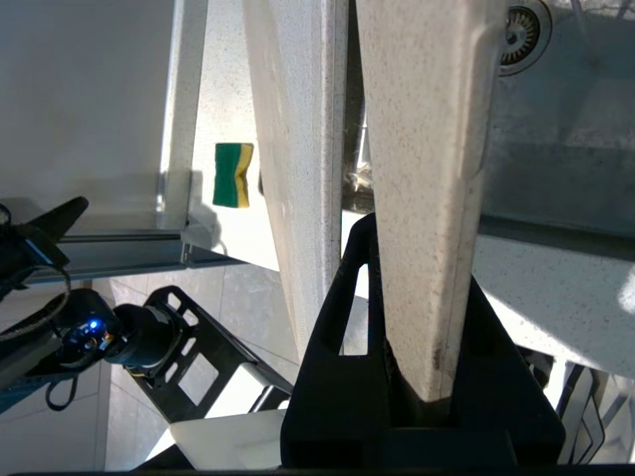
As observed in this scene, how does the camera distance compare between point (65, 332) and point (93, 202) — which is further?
point (93, 202)

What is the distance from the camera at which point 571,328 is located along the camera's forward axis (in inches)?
14.77

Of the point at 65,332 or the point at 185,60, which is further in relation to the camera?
the point at 185,60

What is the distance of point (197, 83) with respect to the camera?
73.1cm

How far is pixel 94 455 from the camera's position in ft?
8.60

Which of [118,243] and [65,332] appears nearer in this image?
[65,332]

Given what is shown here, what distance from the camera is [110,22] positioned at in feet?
2.17

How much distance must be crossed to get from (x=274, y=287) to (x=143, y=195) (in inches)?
44.12

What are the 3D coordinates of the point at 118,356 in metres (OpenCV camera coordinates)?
(-0.288, 0.173, 0.641)

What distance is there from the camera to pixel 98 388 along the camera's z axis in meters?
2.56

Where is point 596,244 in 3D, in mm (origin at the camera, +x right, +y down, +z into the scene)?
(257, 6, 371)

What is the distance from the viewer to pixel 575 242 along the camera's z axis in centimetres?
38.2

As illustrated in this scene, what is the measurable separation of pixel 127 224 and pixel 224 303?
1.31m

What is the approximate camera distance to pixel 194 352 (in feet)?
2.24

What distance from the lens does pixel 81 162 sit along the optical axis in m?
0.65

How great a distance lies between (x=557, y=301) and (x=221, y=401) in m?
0.47

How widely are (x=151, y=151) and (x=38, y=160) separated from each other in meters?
0.16
